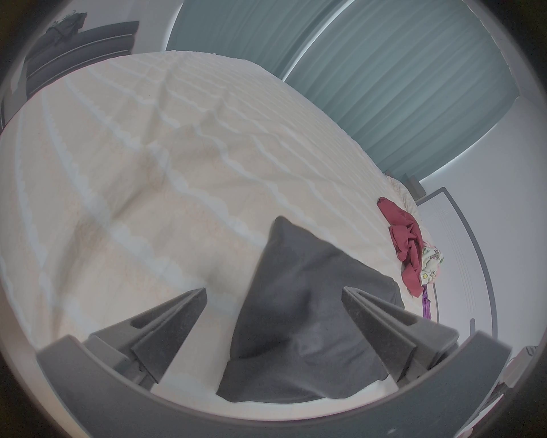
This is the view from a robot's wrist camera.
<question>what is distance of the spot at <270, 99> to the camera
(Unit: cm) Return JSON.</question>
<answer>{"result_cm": 42.5}</answer>
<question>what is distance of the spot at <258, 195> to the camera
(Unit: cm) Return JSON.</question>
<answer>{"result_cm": 18.8}</answer>
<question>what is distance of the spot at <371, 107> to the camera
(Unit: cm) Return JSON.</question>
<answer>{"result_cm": 96.9}</answer>
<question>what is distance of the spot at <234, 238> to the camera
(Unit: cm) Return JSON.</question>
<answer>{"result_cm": 14.6}</answer>
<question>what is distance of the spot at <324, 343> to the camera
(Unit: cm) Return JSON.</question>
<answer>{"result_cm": 11.4}</answer>
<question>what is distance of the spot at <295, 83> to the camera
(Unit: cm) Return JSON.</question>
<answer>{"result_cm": 103.6}</answer>
